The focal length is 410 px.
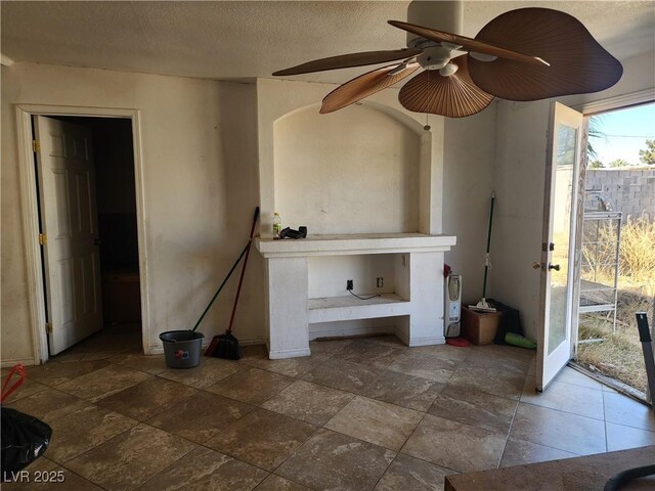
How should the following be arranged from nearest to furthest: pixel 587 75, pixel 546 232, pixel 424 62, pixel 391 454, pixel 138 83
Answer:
1. pixel 587 75
2. pixel 424 62
3. pixel 391 454
4. pixel 546 232
5. pixel 138 83

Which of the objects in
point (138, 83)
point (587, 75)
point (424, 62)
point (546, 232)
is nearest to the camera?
point (587, 75)

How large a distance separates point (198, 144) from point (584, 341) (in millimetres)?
3938

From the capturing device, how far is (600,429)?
8.16 ft

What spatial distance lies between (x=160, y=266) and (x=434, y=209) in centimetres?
263

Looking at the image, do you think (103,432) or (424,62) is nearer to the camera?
(424,62)

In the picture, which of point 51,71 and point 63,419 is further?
point 51,71

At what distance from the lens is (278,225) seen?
12.0 ft

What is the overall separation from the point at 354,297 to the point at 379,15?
252 centimetres

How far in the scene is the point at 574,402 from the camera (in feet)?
9.25

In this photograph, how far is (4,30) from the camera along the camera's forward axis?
2549mm

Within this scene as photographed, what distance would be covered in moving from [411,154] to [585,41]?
287 cm

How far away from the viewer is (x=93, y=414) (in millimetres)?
2666

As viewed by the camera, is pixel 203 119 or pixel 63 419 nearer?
pixel 63 419

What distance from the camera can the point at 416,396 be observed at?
2912 mm

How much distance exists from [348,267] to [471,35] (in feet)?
7.44

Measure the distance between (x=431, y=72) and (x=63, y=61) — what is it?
114 inches

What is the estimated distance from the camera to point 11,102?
321 cm

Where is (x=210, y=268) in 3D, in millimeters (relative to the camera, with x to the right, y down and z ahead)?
(-1093, 215, 3785)

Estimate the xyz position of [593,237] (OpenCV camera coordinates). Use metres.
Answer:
(2.57, -0.07, 3.92)

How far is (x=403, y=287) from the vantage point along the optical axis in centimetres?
400

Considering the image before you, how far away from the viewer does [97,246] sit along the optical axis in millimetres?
4328

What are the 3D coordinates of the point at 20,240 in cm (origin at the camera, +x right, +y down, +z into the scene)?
(-252, -4, 333)
